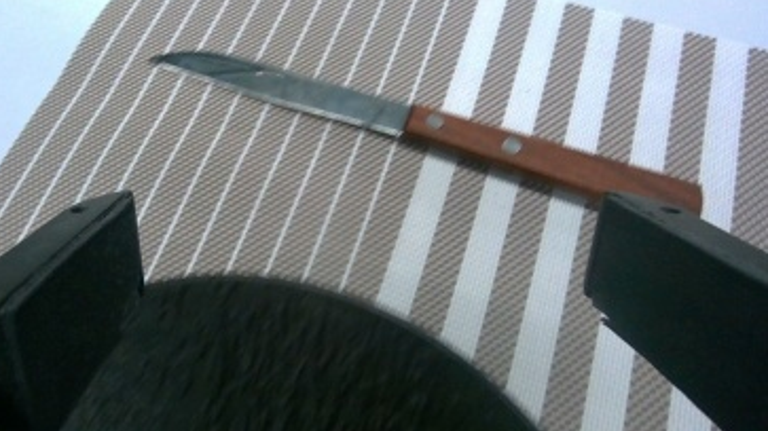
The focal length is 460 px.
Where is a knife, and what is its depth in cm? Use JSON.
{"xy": [578, 172], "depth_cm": 15.2}
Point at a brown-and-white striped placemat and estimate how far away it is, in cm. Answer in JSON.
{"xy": [280, 195], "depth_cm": 16.5}
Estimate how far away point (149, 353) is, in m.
0.13
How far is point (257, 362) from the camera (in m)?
0.13
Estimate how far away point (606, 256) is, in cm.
8.8
